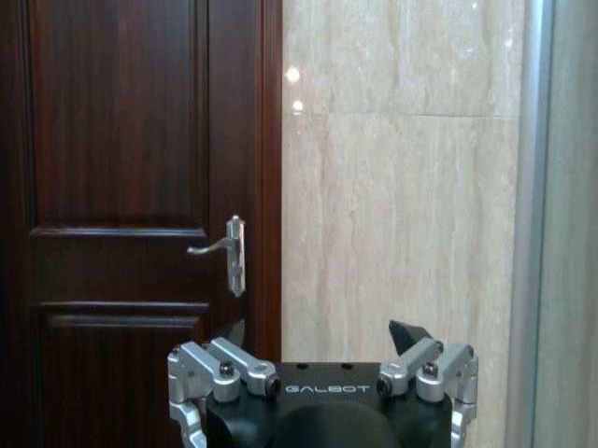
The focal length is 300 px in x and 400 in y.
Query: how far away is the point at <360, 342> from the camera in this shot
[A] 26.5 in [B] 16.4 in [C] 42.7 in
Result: A
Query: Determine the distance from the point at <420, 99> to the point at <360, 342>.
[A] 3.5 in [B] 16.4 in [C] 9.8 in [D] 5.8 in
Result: B
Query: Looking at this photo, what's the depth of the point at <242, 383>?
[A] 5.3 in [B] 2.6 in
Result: A
